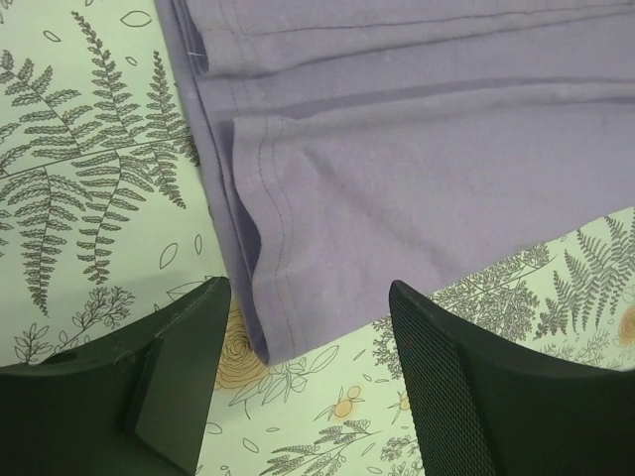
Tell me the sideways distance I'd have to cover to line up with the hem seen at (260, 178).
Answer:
Around 0.020 m to the left.
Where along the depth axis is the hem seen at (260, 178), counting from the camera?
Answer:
About 0.169 m from the camera.
